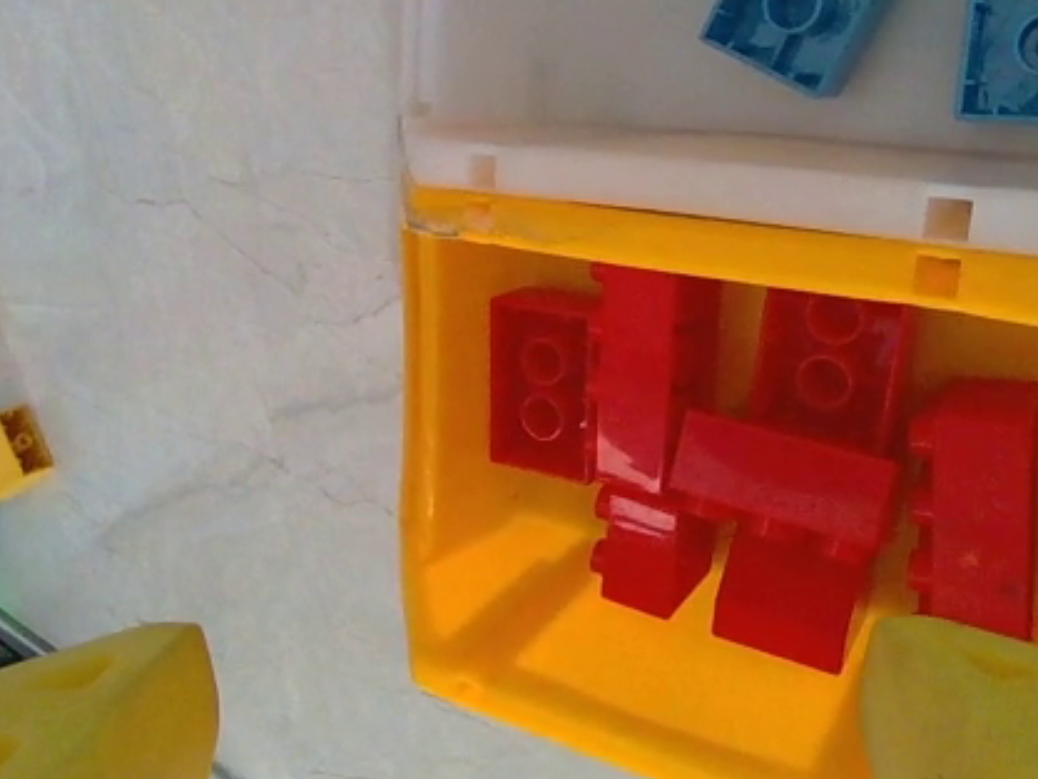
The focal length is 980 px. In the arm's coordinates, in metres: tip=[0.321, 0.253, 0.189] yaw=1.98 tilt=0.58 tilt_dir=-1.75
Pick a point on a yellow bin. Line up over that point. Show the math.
Yellow bin: pixel (484, 601)
Spot straight below the gripper: (846, 370)
Offset right in the picture ≈ -0.081 m
Offset up in the picture ≈ -0.061 m
Picture right, in the arm's axes = (cos(yaw), sin(yaw)) = (cos(1.98), sin(1.98)) = (-0.398, 0.917)
Picture up, in the arm's axes = (-sin(yaw), cos(yaw)) = (-0.917, -0.398)
Move = offset right × picture right + offset up × picture up = -0.081 × (-0.398, 0.917) + (-0.061) × (-0.917, -0.398) = (0.088, -0.050) m
Goal = tip + move = (0.321, 0.253) + (0.088, -0.050) = (0.409, 0.203) m
Distance to move = √(0.088² + (-0.050)²) = 0.101 m
Lined up to begin with (within 0.02 m)? 0.101 ≥ 0.02, so no
